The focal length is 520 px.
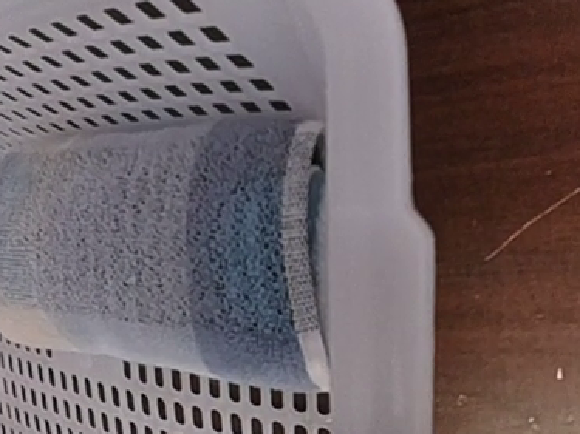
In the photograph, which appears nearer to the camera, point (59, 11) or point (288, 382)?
point (59, 11)

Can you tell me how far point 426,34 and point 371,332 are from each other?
0.149 meters

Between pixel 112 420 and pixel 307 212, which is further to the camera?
pixel 112 420

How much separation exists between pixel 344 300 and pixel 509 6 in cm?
15.7

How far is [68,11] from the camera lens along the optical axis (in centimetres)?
12.4

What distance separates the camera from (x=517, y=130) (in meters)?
0.179

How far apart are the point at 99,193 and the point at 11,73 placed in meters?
0.054

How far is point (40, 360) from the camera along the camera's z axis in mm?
251

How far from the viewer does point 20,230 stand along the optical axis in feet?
0.577

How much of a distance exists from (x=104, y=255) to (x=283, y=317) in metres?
0.064

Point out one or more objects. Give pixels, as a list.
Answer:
- white mesh basket (365, 102)

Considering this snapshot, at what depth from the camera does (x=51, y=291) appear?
6.68 inches

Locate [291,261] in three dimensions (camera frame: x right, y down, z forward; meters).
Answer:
(0.000, 0.012, 0.139)

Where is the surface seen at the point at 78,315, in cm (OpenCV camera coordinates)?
(-7.3, 3.4, 16.8)

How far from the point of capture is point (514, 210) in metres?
0.180

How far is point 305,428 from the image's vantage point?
0.188 m

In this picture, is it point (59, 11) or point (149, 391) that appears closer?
point (59, 11)

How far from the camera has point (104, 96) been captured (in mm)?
174
